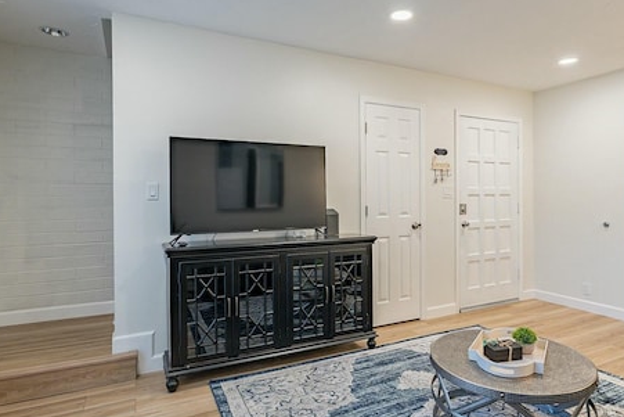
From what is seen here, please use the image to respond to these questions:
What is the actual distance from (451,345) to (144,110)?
2.61 metres

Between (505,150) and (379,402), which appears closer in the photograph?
(379,402)

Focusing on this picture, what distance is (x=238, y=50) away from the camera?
10.9 ft

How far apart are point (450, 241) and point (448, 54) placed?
1.89m

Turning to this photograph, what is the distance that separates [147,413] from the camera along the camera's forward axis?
2.53 meters

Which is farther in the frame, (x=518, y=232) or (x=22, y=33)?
(x=518, y=232)

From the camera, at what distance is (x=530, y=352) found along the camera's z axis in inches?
77.2

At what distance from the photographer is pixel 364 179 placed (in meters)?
3.81

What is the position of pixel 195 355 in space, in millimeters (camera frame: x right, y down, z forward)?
(-761, 979, 2838)

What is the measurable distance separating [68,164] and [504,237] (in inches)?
180

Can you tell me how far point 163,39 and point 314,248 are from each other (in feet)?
6.27

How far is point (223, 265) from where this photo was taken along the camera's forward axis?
2.88m

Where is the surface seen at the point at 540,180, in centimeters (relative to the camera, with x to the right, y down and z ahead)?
(278, -33, 469)

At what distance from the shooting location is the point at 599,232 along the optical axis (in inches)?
161

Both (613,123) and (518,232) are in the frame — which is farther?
(518,232)

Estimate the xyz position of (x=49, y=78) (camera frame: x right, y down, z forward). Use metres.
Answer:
(-2.33, -1.17, 3.86)

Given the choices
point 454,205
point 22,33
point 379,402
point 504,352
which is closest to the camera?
point 504,352

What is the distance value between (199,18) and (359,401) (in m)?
2.82

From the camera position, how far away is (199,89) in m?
3.21

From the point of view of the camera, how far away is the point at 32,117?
383 cm

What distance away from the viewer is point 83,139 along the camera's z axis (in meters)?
4.00

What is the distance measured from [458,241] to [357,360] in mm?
1902

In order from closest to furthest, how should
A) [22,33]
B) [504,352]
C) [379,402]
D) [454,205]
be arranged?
[504,352]
[379,402]
[22,33]
[454,205]
